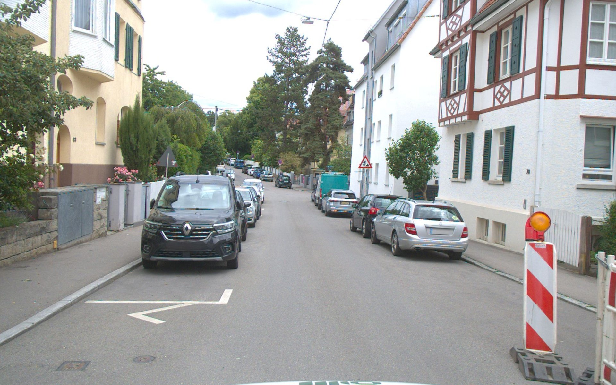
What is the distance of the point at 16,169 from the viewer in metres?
9.06

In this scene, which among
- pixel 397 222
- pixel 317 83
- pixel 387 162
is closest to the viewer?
pixel 397 222

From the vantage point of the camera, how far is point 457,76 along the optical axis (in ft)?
63.9

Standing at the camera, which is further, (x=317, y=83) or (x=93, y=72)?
(x=317, y=83)

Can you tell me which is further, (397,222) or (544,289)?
(397,222)

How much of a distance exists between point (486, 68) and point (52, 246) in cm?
1418

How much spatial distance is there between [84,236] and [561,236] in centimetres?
1133

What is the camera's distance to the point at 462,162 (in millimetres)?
19583

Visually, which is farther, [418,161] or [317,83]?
[317,83]

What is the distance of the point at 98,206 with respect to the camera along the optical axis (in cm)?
1294

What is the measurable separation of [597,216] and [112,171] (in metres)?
16.7

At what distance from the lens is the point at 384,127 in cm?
3289

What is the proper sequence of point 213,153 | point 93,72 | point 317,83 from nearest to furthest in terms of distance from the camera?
point 93,72, point 213,153, point 317,83

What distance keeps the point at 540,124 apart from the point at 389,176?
1757cm

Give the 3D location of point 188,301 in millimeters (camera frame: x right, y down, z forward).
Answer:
(-1707, 1472, 7124)

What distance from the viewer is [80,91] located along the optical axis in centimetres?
1672

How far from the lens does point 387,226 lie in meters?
14.5

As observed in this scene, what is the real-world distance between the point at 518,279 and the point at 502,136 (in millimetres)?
7319

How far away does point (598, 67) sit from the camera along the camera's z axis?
13607mm

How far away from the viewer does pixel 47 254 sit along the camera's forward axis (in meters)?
10.2

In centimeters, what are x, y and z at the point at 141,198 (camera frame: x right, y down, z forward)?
(-567, 28, 1709)

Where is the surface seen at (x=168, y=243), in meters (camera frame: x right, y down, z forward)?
(-2.55, 0.91, 9.16)

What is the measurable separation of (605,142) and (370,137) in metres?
23.4
